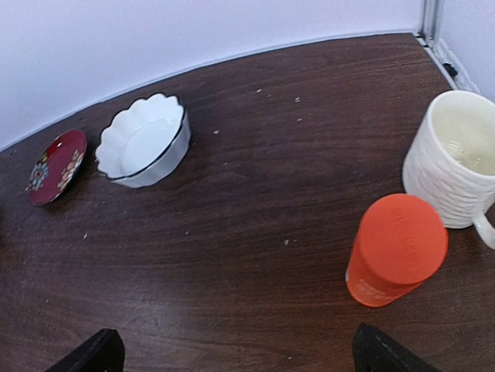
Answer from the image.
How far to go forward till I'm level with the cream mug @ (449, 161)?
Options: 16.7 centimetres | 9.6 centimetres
9.6 centimetres
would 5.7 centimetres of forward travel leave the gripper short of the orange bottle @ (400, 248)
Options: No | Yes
No
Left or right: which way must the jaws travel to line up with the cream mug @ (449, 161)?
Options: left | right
right
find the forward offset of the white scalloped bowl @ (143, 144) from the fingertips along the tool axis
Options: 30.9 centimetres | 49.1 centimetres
30.9 centimetres
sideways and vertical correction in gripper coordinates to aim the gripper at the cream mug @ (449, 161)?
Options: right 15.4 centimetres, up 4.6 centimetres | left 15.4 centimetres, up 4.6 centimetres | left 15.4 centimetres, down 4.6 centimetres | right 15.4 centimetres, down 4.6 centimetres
right 15.4 centimetres, up 4.6 centimetres
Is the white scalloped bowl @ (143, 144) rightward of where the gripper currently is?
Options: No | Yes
No
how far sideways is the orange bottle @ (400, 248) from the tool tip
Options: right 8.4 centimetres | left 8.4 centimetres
right 8.4 centimetres
